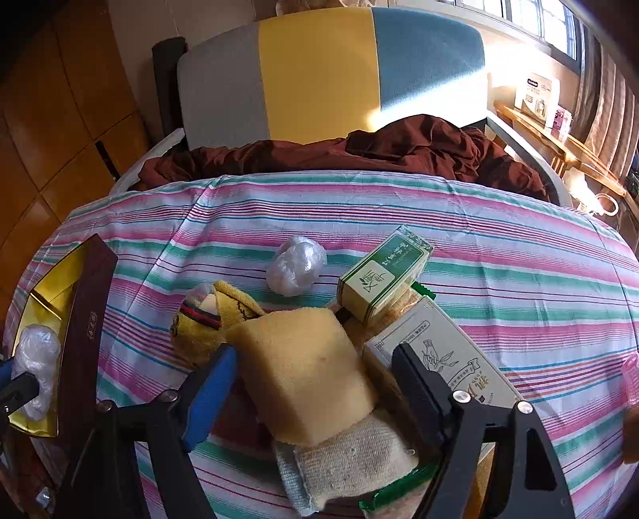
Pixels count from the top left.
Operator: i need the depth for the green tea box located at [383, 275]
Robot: The green tea box located at [383, 275] sits about 5.8 in away.
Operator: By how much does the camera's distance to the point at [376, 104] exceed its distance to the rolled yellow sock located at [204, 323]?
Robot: 18.3 in more distance.
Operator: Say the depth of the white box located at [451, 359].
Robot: The white box located at [451, 359] sits about 4.4 in away.
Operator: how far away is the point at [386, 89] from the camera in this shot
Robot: Somewhere near 22.2 in.
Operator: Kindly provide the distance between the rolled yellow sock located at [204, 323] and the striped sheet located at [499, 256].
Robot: Best guess: 10.9 in.
